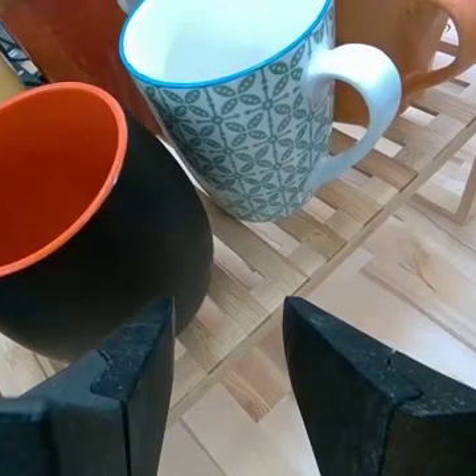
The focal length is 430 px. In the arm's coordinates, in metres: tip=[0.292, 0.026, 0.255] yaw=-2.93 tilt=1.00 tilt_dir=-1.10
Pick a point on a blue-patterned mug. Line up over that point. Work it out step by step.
Blue-patterned mug: at (238, 106)
Spot straight below the gripper: (339, 454)
Gap right in the image: about 0.006 m, after correcting for the viewing angle (in raw pixels, the point is left of the landing spot)
Gap up in the image: about 0.082 m
Image right, in the arm's axes = (cos(yaw), sin(yaw)) = (cos(-2.93), sin(-2.93)) = (-0.978, -0.210)
Image up, in the arm's axes = (-sin(yaw), cos(yaw)) = (0.210, -0.978)
Move = gap right * image right + gap up * image up = 0.006 * (-0.978, -0.210) + 0.082 * (0.210, -0.978) = (0.011, -0.081) m
Target = tip + move = (0.292, 0.026) + (0.011, -0.081) = (0.303, -0.055) m
Distance to move = sqrt(0.011^2 + (-0.081)^2) = 0.082 m
Lined up before the move (within 0.02 m)? 0.082 >= 0.02, so no
